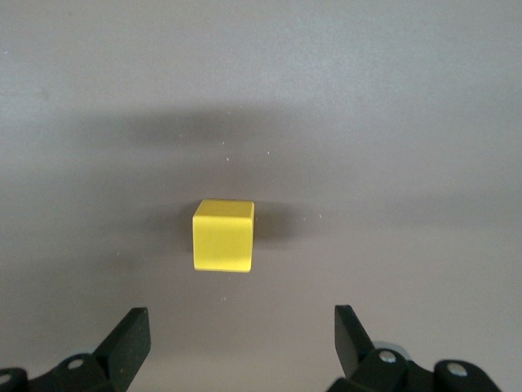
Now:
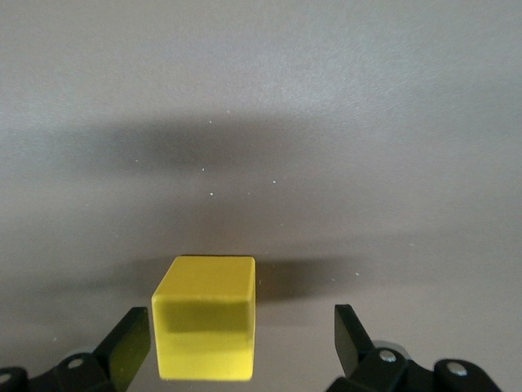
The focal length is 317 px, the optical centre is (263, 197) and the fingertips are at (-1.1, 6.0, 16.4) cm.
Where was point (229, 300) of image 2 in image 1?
[238, 221]
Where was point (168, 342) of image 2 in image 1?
[201, 245]
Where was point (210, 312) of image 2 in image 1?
[227, 227]
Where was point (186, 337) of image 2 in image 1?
[211, 242]
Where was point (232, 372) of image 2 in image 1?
[238, 266]
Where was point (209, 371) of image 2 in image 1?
[224, 264]
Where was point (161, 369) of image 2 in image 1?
[196, 263]
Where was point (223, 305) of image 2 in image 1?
[235, 224]
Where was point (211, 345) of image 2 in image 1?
[227, 248]
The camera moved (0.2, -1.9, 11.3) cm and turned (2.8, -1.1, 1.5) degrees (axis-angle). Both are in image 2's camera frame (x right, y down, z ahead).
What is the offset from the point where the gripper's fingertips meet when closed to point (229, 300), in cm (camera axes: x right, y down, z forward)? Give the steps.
Same point in image 1: (238, 221)
Lens distortion: small
Corrected for the turn = (238, 221) rotated by (-2.8, 1.1, -1.5) degrees = (245, 237)
Shift in y = 237 - 300 = -63 px
Pixels from centre = 237 - 197 = 40 px
Depth = (focal length * move down - pixels from centre * move ahead) / shift = (317 * (-1.9) - 40 * 11.3) / (-63) = (-602.3 - 452) / (-63) = -1054.3 / (-63) = 16.7 cm
Right of the camera = (x - centre x) * depth / focal length = (229 - 263) * 16.7 / 317 = -1.8 cm
Down from the camera = (y - centre y) * depth / focal length = (300 - 197) * 16.7 / 317 = 5.4 cm
From the fingertips = (right, down, depth) - fingertips = (-1.8, 5.4, 16.7) - (-1.1, 6.0, 16.4) = (-0.7, -0.6, 0.3) cm
If I closed now, would that point be between the fingertips? yes
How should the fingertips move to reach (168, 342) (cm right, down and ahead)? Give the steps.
Same point in image 1: (201, 245)
Lens distortion: small
Corrected for the turn = (201, 245) rotated by (-2.8, 1.1, -1.5) degrees = (208, 262)
Shift in y = 262 - 342 = -80 px
Pixels from centre = 262 - 197 = 65 px
Depth = (focal length * move down - pixels from centre * move ahead) / shift = (317 * (-1.9) - 65 * 11.3) / (-80) = (-602.3 - 734.5) / (-80) = -1336.8 / (-80) = 16.7 cm
Right of the camera = (x - centre x) * depth / focal length = (168 - 263) * 16.7 / 317 = -5.0 cm
Down from the camera = (y - centre y) * depth / focal length = (342 - 197) * 16.7 / 317 = 7.6 cm
From the fingertips = (right, down, depth) - fingertips = (-5.0, 7.6, 16.7) - (-1.1, 6.0, 16.4) = (-3.9, 1.6, 0.3) cm
If I closed now, would that point be between the fingertips? maybe
